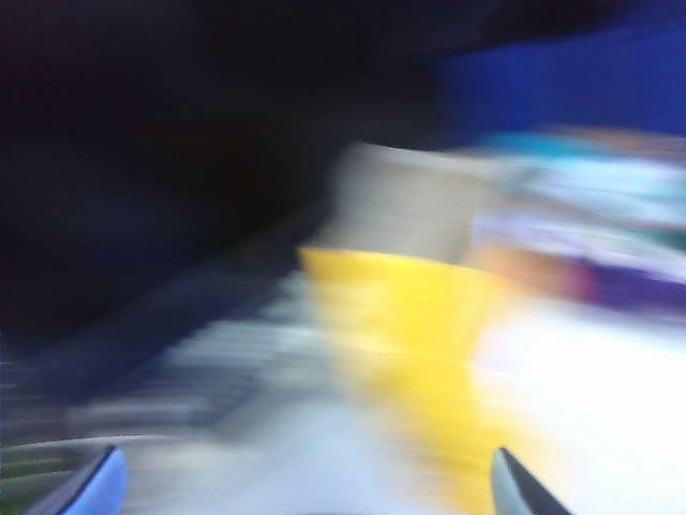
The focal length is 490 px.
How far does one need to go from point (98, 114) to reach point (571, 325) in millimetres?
532

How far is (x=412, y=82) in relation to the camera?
1.723 ft

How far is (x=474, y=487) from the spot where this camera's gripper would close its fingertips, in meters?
0.327

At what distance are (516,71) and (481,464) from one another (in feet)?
2.106

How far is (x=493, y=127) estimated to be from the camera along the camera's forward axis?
0.793 meters

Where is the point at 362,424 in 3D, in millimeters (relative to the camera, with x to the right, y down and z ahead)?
(12, 185, 546)

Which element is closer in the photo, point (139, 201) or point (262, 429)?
point (139, 201)

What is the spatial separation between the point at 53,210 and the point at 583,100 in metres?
0.858

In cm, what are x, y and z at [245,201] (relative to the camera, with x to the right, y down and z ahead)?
(-10.2, -5.6, 46.9)

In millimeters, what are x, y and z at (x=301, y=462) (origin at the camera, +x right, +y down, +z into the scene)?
(-54, 220, 527)

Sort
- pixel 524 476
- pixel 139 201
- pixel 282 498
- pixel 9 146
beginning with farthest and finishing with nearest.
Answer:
pixel 282 498 > pixel 139 201 > pixel 9 146 > pixel 524 476

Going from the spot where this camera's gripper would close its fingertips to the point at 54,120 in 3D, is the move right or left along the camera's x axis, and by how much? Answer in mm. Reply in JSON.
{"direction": "left", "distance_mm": 211}

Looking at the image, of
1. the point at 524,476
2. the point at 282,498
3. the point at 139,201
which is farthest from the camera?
the point at 282,498

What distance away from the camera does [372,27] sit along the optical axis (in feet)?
1.549

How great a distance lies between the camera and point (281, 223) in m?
0.502

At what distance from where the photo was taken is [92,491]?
3.24 inches

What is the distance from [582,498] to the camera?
42.0 centimetres

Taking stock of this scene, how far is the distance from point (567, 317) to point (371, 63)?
372mm

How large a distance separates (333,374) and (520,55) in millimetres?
581

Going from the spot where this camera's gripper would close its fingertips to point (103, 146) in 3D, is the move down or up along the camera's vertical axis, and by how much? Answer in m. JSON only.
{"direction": "up", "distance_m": 0.127}

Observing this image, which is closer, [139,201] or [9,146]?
[9,146]

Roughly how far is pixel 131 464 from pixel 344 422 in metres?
0.238

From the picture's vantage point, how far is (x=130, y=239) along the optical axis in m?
0.425

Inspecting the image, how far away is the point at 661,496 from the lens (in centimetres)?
40.3

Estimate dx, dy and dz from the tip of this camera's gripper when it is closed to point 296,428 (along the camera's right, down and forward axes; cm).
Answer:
(-5.5, 15.7, 46.6)

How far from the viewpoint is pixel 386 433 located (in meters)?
0.527
